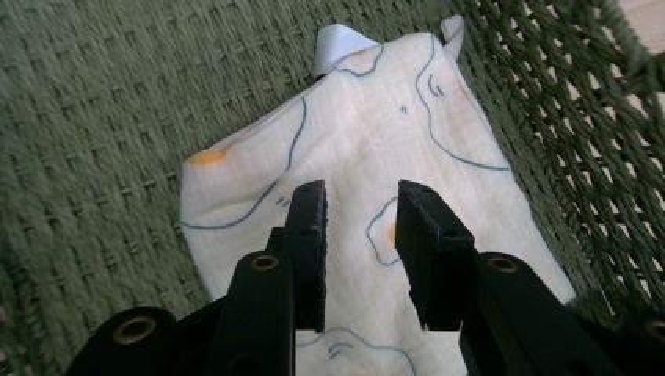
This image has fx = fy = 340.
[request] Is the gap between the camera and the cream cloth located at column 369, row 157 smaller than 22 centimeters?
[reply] Yes.
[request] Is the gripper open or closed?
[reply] The gripper is open, with a gap between its two jaws.
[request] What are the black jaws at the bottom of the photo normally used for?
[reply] They are used for gripping and picking up objects.
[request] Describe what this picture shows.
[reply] A black gripper is above a white cloth with blue line drawings and orange-yellow spots, which lies on a green woven surface with a pale object partly tucked behind it.
